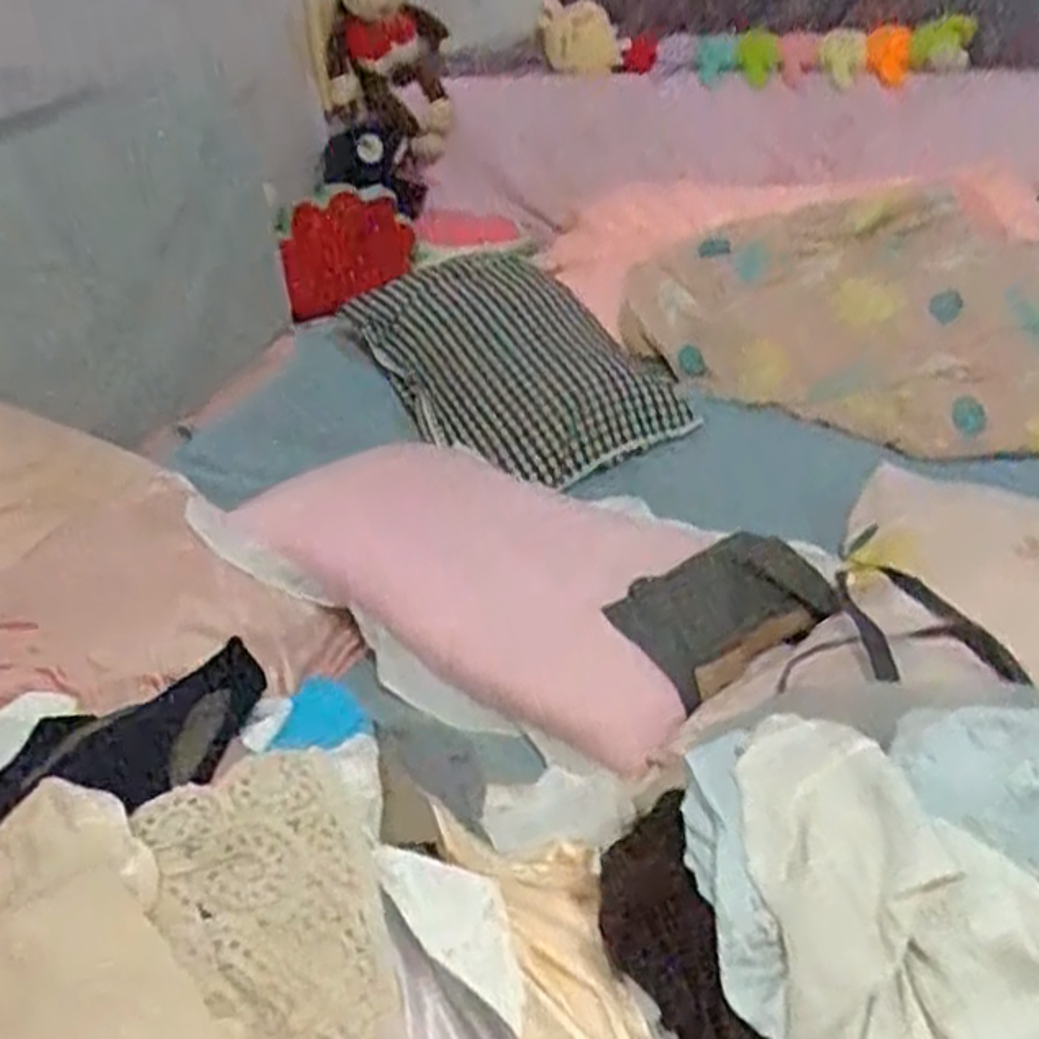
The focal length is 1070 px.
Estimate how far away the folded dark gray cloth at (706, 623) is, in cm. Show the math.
Opposite edges: (647, 656), (797, 552)
True span ~ 21.5 cm
Span in the image = sqrt((797 - 647)**2 + (656 - 552)**2) = 183 px
Depth = focal length * true span / span in the image = 1070 * 21.5 / 183 = 125.7 cm
